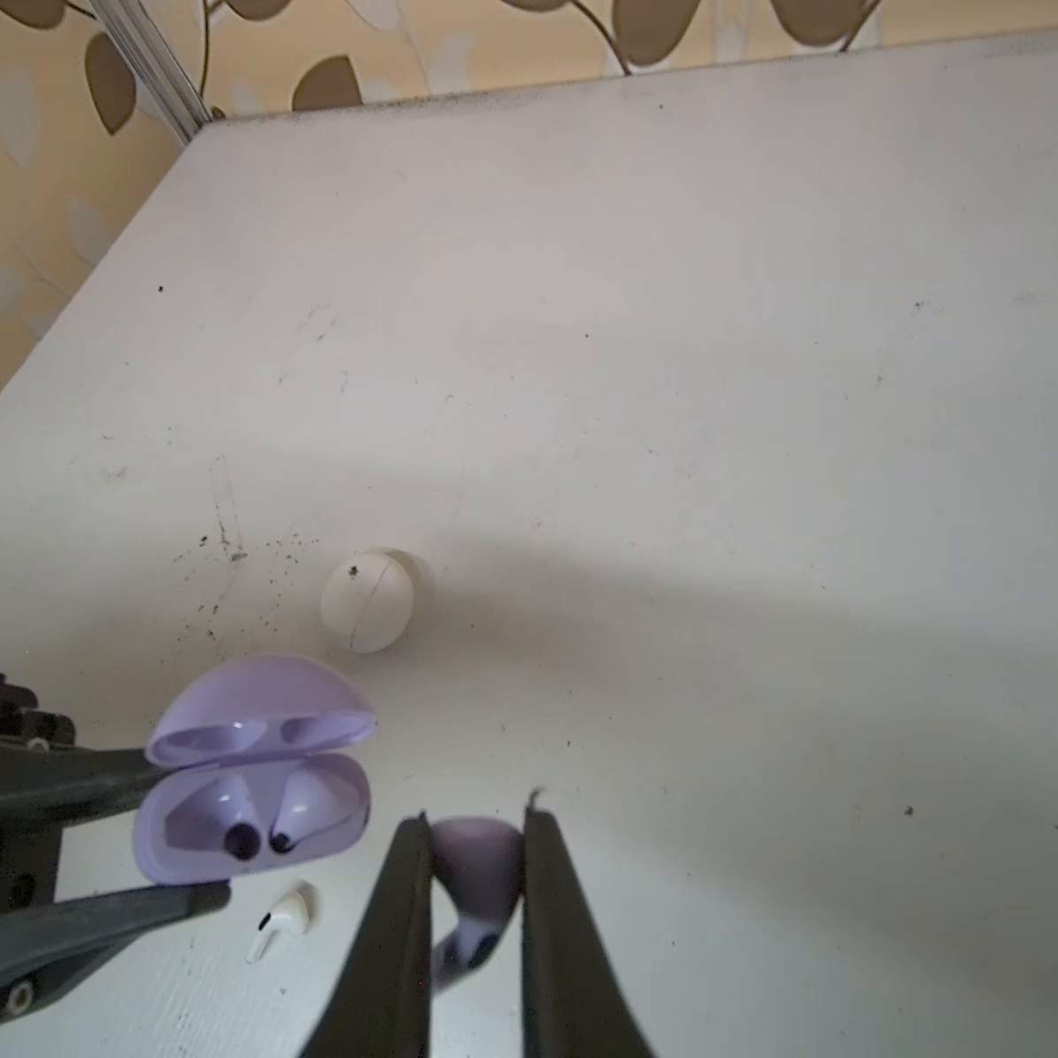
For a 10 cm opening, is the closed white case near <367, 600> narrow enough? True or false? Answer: true
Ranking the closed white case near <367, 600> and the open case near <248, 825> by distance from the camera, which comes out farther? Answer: The closed white case, by depth.
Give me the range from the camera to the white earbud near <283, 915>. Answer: I'd estimate 25.0 cm.
